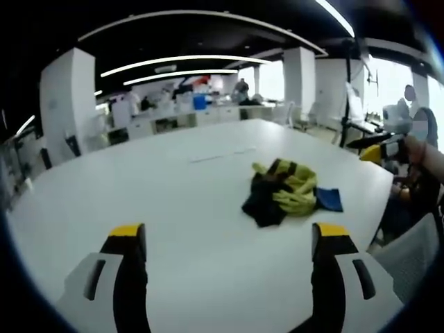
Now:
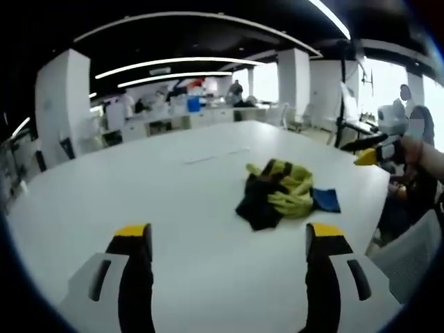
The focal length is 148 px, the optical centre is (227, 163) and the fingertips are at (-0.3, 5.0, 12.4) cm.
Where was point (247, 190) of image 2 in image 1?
[253, 188]
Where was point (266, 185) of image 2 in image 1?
[272, 185]
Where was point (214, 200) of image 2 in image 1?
[220, 198]
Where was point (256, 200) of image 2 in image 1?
[261, 200]
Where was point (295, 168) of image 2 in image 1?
[300, 167]
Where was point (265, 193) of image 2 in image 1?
[270, 192]
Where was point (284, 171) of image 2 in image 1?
[288, 171]
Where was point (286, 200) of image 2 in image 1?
[291, 198]
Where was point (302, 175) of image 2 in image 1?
[306, 174]
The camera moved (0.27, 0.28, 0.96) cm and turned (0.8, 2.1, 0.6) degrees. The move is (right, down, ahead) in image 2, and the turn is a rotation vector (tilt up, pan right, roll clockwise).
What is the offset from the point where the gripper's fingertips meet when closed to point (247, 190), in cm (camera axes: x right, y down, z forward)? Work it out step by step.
Match in image 1: (253, 188)
Lens distortion: small
Corrected for the turn = (253, 188) rotated by (-0.8, -2.1, -0.6) degrees = (248, 190)
Disparity in x = 248 - 247 = 1 px, too small to triangulate
Estimated depth ≈ 34.1 cm
Right of the camera = (x - centre x) · depth / focal length = (247 - 227) · 34.1 / 148 = 4.6 cm
Down from the camera = (y - centre y) · depth / focal length = (190 - 163) · 34.1 / 148 = 6.2 cm
From the fingertips = (right, down, depth) - fingertips = (4.6, 6.2, 34.1) - (-0.3, 5.0, 12.4) = (4.9, 1.2, 21.7) cm
Between the fingers? no
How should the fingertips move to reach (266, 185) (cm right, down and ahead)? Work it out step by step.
Match in image 1: (272, 185)
Lens distortion: small
Corrected for the turn = (272, 185) rotated by (-0.8, -2.1, -0.6) degrees = (266, 186)
Disparity in y = 186 - 185 = 1 px, too small to triangulate
Estimated depth ≈ 30.9 cm
Right of the camera ≈ 8.5 cm
Down from the camera ≈ 4.8 cm
From the fingertips = (right, down, depth) - fingertips = (8.5, 4.8, 30.9) - (-0.3, 5.0, 12.4) = (8.8, -0.2, 18.5) cm
Between the fingers? no
